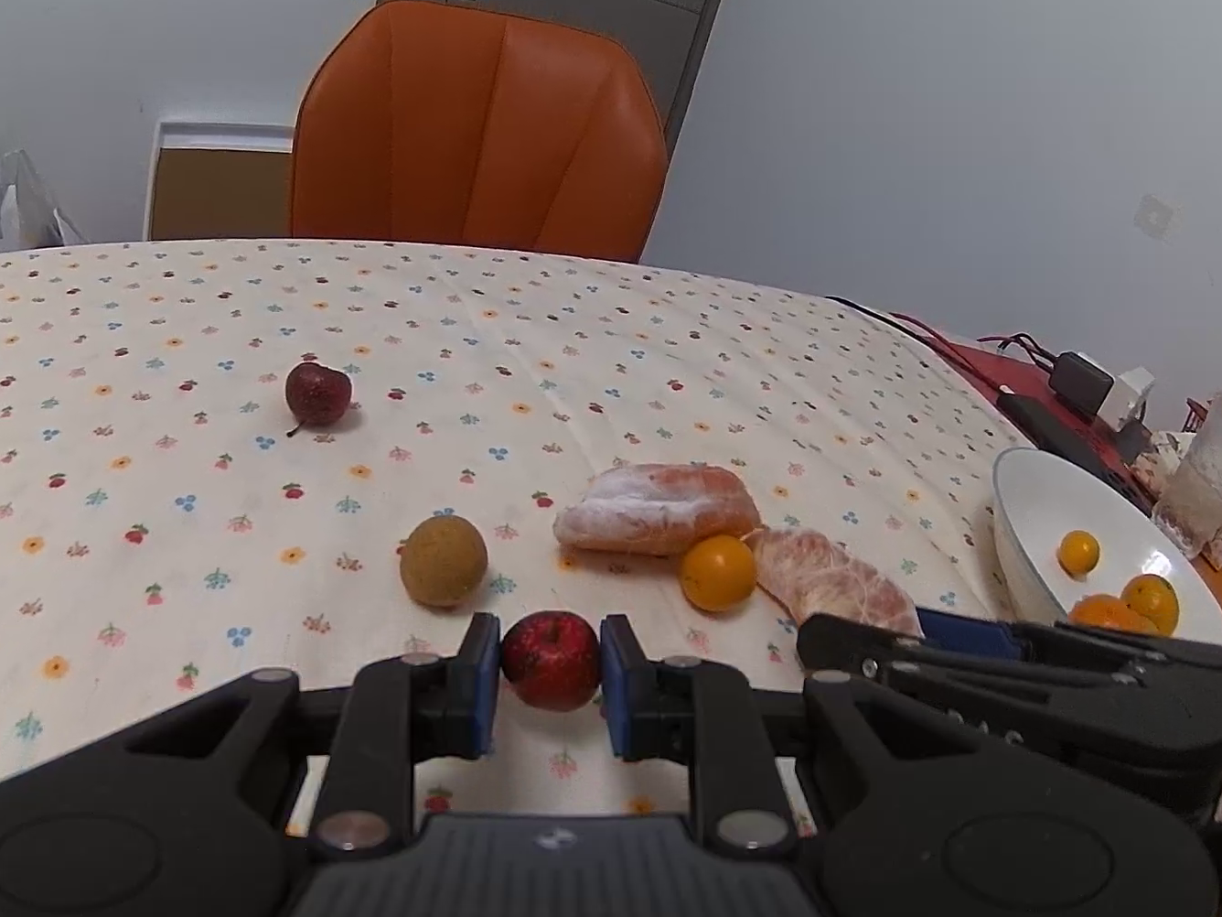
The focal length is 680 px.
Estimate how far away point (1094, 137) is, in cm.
67.7
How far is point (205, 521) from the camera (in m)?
0.198
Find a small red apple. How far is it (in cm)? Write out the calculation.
Location: (552, 660)
Endpoints: (551, 610), (551, 711)
Apparent size = 711 - 610 = 101 px
Real size ≈ 2.2 cm
Depth = focal length * real size / apparent size = 680 * 2.2 / 101 = 14.8 cm
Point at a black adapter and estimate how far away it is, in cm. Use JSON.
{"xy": [1082, 380], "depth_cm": 53.0}
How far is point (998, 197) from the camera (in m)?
0.870
